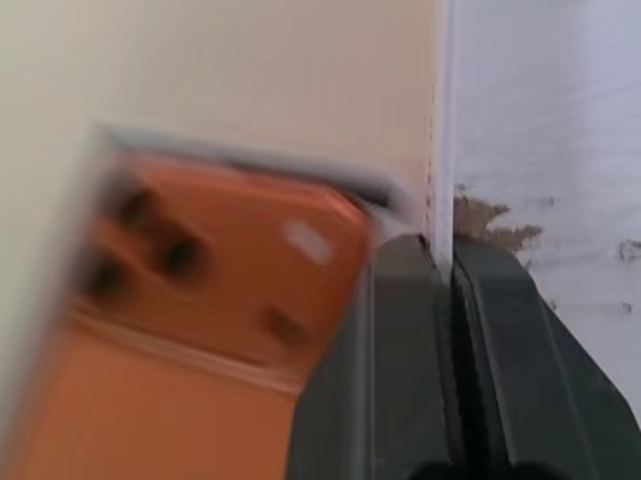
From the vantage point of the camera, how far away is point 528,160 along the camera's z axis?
12.1cm

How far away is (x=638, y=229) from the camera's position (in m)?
0.114

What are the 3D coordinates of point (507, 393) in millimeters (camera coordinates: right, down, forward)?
(17, 14, 63)

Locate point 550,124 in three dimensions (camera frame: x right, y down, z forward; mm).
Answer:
(42, -21, 122)

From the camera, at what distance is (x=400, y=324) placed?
0.229ft

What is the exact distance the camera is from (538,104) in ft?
0.405

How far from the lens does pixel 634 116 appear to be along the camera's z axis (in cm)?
11.9

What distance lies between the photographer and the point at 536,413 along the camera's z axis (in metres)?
0.061

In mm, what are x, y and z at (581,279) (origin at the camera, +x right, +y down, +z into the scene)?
(45, 7, 113)

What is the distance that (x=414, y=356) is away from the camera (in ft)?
0.217

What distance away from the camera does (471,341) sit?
0.068 metres

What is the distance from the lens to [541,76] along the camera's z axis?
0.410 feet
